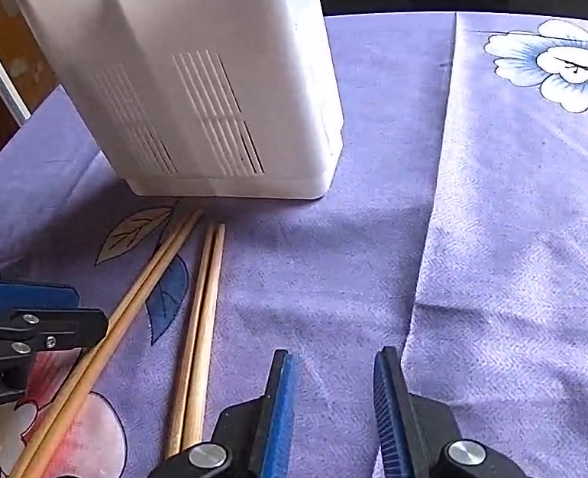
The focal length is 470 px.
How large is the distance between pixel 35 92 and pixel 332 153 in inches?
56.46

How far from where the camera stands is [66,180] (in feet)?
1.073

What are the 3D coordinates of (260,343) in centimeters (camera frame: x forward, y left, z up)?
(19.9, 1.5, -4.5)

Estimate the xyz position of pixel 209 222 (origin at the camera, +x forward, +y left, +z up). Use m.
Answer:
(0.255, 0.046, 0.009)

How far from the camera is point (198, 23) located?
17.4 cm

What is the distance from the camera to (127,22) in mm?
180

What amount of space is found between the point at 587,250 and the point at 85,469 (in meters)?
0.248

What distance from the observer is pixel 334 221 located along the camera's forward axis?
0.233m

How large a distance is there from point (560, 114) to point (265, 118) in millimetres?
182

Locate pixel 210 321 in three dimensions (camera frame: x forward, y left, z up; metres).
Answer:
(0.209, 0.038, -0.037)

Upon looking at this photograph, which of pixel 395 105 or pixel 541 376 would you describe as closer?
pixel 541 376

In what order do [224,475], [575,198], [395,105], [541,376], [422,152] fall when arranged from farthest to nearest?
[395,105] → [422,152] → [575,198] → [541,376] → [224,475]

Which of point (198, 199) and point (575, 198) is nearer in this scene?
point (575, 198)

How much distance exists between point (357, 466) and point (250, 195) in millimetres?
153

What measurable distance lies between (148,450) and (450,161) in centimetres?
20.5

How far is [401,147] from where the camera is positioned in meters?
0.257

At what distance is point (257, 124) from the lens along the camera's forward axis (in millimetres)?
212

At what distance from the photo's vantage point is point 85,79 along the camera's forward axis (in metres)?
0.215

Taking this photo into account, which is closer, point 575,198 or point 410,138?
point 575,198

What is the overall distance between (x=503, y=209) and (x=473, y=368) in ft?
0.286

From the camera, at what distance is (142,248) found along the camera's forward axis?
256 mm

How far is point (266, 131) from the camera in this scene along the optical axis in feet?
0.701

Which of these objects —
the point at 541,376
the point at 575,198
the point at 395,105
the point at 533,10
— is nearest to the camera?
the point at 541,376
